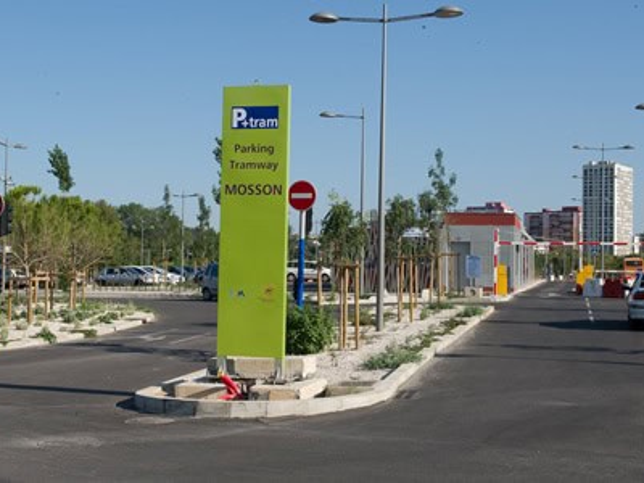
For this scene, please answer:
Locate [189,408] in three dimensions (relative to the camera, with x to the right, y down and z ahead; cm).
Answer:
(-152, 190, 1160)

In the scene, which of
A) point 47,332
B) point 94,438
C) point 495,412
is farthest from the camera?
point 47,332

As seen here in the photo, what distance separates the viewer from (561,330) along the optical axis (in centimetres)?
2503

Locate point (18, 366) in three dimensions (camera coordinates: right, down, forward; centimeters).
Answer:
(-509, 209, 1691)

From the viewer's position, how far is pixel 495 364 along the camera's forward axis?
55.7ft

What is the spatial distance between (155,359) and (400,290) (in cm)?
973

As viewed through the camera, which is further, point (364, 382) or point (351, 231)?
point (351, 231)

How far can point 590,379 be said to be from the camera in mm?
15069

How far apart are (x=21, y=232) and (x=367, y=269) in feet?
88.2

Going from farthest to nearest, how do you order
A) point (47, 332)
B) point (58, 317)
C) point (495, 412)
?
point (58, 317), point (47, 332), point (495, 412)

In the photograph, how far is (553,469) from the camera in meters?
8.42

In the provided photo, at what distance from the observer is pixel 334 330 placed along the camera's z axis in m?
20.5

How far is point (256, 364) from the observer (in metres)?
12.6

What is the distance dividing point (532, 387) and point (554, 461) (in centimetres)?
536

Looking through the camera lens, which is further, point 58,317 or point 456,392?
point 58,317

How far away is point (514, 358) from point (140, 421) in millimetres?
8776

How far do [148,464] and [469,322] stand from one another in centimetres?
1816

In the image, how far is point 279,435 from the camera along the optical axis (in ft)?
33.4

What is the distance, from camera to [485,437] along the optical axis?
10005mm

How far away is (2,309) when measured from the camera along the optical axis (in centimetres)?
2928

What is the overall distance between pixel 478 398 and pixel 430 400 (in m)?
0.64

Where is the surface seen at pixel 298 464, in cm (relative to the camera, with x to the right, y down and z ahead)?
(-20, 188, 862)

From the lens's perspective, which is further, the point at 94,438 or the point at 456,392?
the point at 456,392
